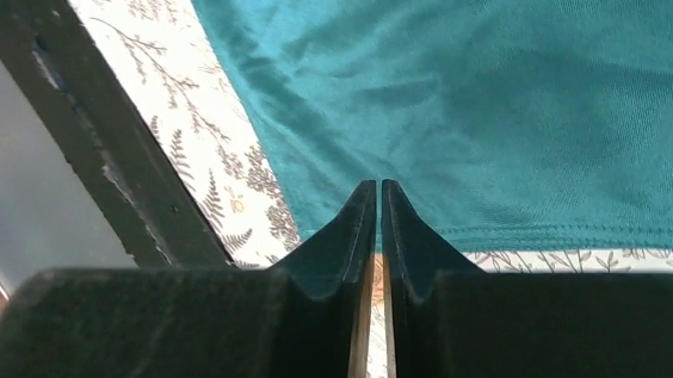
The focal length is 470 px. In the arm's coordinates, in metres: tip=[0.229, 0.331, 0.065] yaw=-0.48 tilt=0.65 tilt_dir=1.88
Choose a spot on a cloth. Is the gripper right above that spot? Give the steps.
Cloth: pixel (507, 26)
Spot straight below the gripper: (435, 135)
Gap right in the image ~ 0.024 m
Gap up in the image ~ 0.046 m
Image right, in the arm's axes = (cos(yaw), sin(yaw)) = (cos(-0.48), sin(-0.48)) = (0.887, -0.462)
Image up, in the arm's axes = (-sin(yaw), cos(yaw)) = (0.462, 0.887)
Move = gap right * image right + gap up * image up = 0.024 * (0.887, -0.462) + 0.046 * (0.462, 0.887) = (0.043, 0.030) m
Target = tip + move = (0.229, 0.331) + (0.043, 0.030) = (0.272, 0.361) m
Length of the move = sqrt(0.043**2 + 0.030**2) = 0.052 m
Lined up (within 0.02 m)? 0.052 >= 0.02, so no
